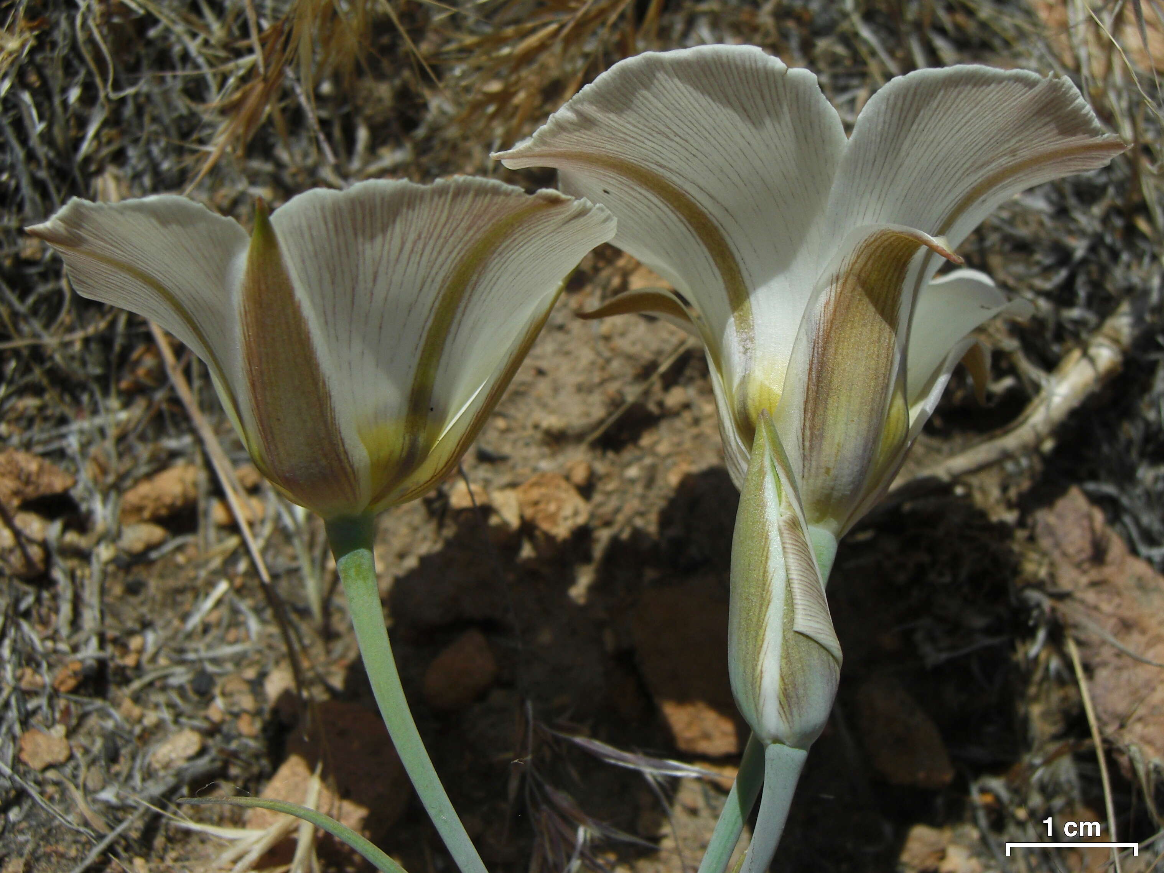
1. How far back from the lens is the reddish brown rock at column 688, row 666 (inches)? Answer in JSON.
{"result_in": 5.0}
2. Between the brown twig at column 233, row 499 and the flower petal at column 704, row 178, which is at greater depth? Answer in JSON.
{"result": "brown twig"}
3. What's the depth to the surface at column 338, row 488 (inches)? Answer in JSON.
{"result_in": 3.8}
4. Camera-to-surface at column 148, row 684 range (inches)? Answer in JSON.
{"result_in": 4.9}
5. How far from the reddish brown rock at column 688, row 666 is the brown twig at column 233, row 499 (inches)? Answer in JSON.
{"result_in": 2.0}
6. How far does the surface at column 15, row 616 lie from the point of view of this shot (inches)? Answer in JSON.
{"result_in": 4.8}
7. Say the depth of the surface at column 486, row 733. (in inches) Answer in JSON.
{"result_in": 4.9}
